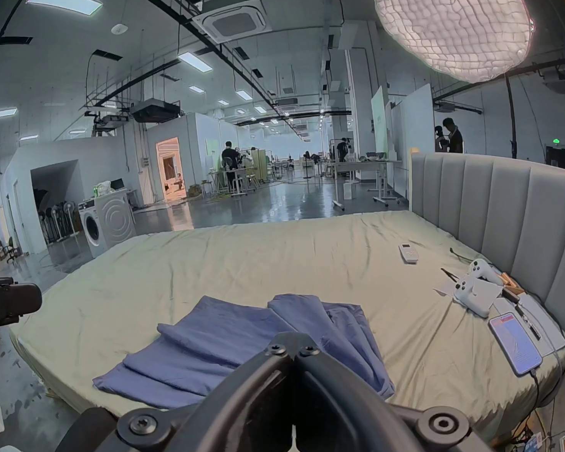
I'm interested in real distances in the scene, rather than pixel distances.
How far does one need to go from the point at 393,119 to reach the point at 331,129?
376.1 centimetres

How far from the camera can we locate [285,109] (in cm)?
745.9

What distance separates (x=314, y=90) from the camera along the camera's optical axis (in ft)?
23.59

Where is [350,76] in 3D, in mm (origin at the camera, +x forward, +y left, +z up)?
(5133, -1875, 4347)

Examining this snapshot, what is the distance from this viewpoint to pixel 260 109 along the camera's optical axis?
7409 millimetres

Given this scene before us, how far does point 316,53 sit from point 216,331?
858.2 cm

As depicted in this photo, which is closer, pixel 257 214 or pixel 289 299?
pixel 289 299

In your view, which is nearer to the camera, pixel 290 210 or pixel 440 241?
pixel 440 241

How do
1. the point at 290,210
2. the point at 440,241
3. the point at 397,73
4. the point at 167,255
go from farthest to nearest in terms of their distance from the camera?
the point at 397,73 → the point at 290,210 → the point at 167,255 → the point at 440,241

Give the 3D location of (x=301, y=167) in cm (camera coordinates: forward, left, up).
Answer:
(740.4, -64.6, 202.9)

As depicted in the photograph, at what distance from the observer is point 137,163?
6606 mm

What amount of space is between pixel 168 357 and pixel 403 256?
729 millimetres

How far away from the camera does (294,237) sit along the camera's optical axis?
3.190 feet

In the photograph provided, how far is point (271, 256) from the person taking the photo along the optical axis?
80.2cm

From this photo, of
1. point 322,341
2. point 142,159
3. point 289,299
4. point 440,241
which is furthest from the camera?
point 142,159

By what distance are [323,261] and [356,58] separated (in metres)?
6.80

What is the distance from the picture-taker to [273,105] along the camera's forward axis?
7284mm

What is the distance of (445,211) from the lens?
783 mm

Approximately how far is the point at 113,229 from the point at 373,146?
6141mm

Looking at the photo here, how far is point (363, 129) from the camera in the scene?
5.47 m

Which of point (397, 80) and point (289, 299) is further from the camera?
point (397, 80)

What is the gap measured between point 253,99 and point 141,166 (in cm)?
476.8

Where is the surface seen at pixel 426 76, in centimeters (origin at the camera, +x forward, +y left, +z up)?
(552.3, -506.1, 553.7)
